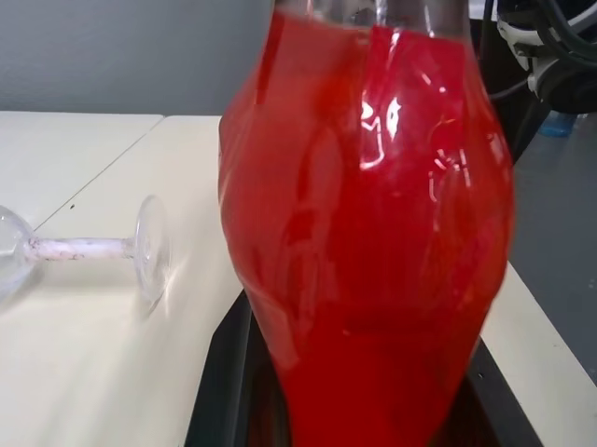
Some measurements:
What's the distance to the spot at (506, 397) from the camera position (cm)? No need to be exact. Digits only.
6
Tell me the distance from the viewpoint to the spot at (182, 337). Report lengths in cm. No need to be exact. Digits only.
22
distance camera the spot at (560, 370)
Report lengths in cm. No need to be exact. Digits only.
21
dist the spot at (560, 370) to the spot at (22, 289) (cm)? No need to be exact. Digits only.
35
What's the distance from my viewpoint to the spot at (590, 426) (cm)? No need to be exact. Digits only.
18
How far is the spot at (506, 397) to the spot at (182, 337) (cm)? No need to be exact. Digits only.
20
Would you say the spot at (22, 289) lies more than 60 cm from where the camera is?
no
